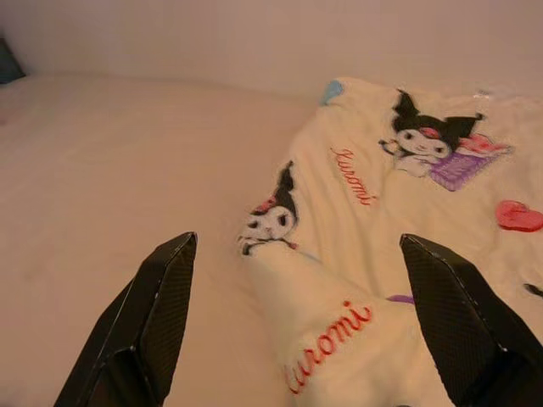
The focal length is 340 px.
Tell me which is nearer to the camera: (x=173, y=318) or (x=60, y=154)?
(x=173, y=318)

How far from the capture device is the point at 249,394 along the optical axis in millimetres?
412

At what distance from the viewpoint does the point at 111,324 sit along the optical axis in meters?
0.070

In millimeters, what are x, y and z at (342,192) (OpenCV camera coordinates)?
(129, -17, 630)

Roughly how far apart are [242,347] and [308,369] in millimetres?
107

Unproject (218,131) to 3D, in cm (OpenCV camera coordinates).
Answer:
(-12.9, -17.1, 85.6)

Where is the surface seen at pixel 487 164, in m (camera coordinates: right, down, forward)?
(0.422, -0.072, 0.677)

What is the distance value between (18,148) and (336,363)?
96.0 centimetres

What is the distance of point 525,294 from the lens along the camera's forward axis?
1.579 feet

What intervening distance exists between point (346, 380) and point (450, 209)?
0.388 m

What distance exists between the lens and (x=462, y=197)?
2.059 feet

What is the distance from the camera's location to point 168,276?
83mm

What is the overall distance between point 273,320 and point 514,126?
0.670 metres

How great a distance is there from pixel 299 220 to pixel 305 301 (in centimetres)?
16.8

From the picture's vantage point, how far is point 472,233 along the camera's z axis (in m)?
0.568

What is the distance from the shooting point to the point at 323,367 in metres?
0.368

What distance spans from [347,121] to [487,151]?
0.288m

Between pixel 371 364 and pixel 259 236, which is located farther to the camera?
pixel 259 236

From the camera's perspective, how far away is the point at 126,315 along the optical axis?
7.1cm

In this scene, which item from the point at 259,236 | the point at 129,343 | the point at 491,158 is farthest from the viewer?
the point at 491,158

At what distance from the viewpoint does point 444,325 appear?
8.6cm

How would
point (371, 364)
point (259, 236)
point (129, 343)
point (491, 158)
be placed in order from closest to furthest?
point (129, 343) → point (371, 364) → point (259, 236) → point (491, 158)
